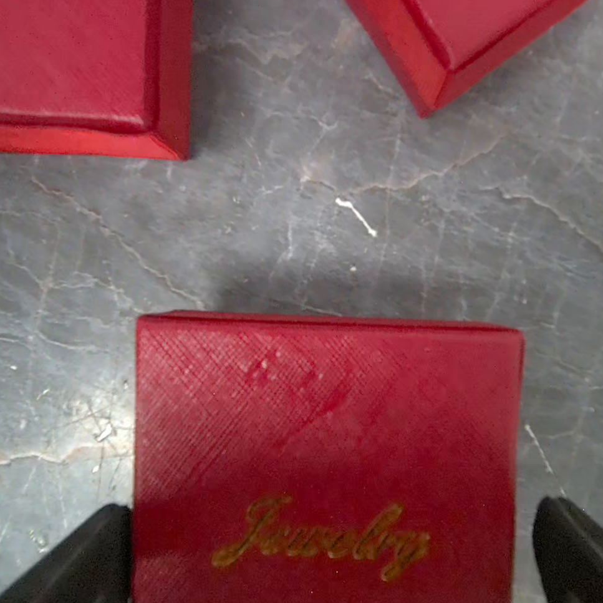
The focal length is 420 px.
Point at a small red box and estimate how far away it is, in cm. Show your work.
Pixel: (326, 402)
Edge pixels: (133, 484), (514, 493)
Apparent size = sqrt((514 - 133)^2 + (493 - 484)^2) = 381 px
Physical size: about 7.9 cm
Distance = focal length * physical size / apparent size = 420 * 7.9 / 381 = 8.7 cm
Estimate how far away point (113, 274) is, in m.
0.124
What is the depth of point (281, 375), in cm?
8.6
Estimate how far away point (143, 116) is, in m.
0.091
